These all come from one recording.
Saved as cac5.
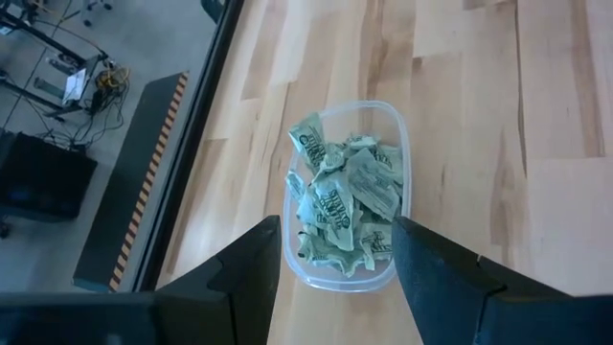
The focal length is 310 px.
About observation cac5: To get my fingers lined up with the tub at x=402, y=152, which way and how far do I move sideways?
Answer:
right by 2.6 inches
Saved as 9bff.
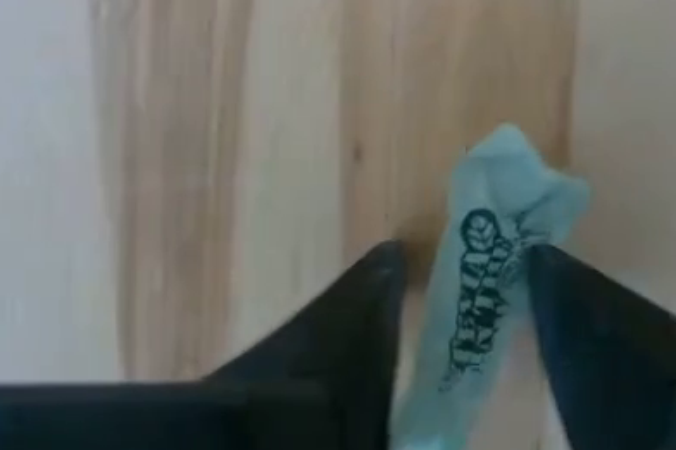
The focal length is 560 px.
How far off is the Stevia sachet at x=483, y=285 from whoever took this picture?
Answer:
around 3.8 inches
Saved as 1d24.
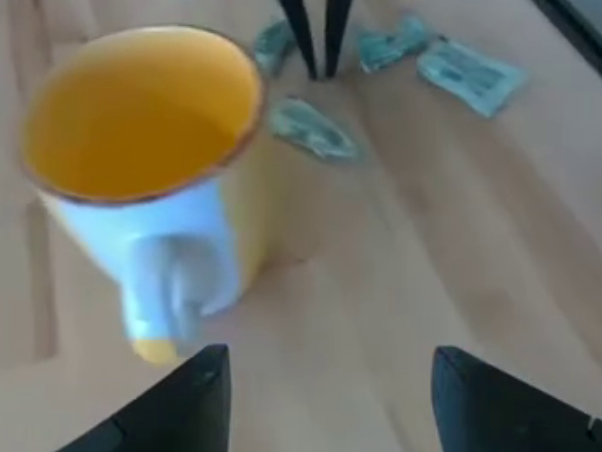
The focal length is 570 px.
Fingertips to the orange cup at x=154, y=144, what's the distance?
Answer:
around 6.3 inches
